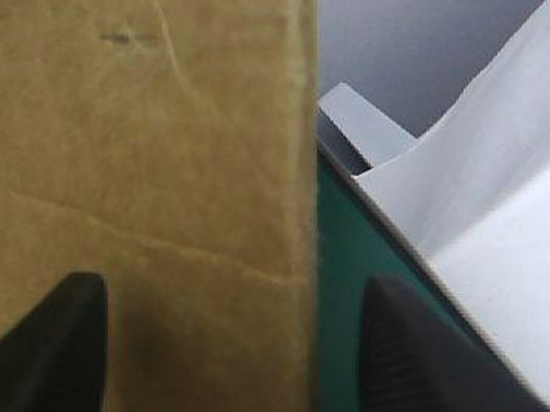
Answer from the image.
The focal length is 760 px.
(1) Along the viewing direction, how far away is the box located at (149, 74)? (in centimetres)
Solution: 12.0 cm
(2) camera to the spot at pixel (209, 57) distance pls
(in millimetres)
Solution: 108 mm
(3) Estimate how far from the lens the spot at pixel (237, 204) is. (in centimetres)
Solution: 10.8 cm
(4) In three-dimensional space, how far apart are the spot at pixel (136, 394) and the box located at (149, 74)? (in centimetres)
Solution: 5.7 cm
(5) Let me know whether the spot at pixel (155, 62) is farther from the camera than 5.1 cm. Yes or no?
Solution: yes
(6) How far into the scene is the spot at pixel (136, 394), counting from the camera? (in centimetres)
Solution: 13.8 cm
